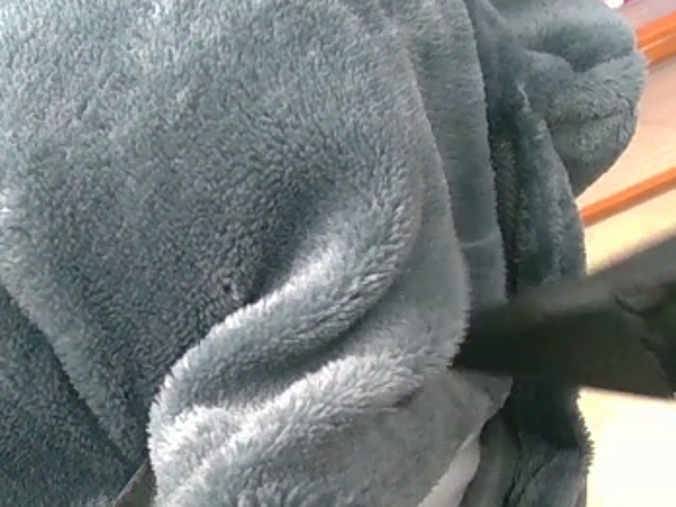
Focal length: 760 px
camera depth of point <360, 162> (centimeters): 12.1
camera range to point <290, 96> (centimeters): 12.0
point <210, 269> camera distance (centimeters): 11.8
